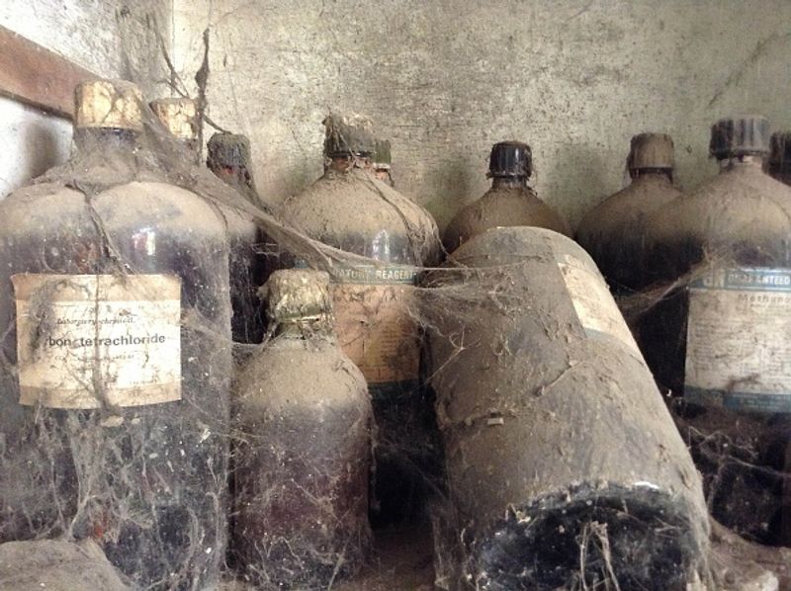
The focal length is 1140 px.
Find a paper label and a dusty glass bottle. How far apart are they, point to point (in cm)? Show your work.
Paper label: pixel (98, 339), depth ≈ 69.7 cm
Dusty glass bottle: pixel (375, 295), depth ≈ 86.9 cm
Offset in the image plane ≈ 16.8 cm
Depth offset = 86.9 − 69.7 = 17.2 cm
Distance = √(offset in the image plane² + depth offset²) = √(16.8² + 17.2²) = 24.0 cm
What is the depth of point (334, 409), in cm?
76.1
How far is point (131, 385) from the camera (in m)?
0.705
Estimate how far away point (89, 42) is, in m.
0.901
